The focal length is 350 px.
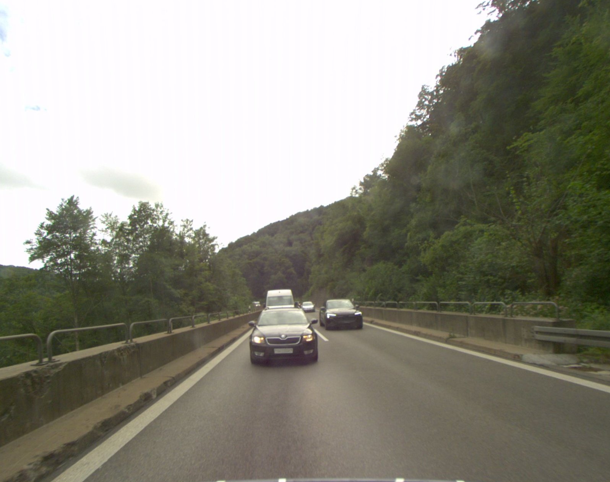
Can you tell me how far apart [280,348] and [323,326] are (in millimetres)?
11986

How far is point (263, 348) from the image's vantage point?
327 inches

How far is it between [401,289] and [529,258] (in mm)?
24423

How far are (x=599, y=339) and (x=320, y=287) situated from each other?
6600 cm

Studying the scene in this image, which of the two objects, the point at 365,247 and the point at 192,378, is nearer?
the point at 192,378

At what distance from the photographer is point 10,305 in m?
44.9

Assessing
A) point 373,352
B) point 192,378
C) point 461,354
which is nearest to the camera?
point 192,378

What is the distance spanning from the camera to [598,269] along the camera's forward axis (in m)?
11.7

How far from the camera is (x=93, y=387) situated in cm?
484

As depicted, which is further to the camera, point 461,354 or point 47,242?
point 47,242

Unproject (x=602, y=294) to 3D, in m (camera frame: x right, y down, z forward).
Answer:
(8.93, 1.67, 10.91)

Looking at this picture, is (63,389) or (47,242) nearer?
(63,389)

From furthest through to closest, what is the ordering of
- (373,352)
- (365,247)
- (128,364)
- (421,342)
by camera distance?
(365,247) → (421,342) → (373,352) → (128,364)

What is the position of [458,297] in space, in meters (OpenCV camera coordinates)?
(8.90, 3.37, 20.62)

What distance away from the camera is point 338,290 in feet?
171

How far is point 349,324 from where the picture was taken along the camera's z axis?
19372 mm

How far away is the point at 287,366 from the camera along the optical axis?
8.40 metres

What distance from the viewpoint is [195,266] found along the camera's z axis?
5825cm

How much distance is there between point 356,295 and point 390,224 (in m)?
14.2

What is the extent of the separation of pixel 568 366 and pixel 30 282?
178 ft

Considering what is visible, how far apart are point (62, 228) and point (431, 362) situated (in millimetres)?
50303

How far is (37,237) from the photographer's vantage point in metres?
43.4

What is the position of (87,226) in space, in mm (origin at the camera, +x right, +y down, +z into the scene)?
(-30654, -2010, 48292)
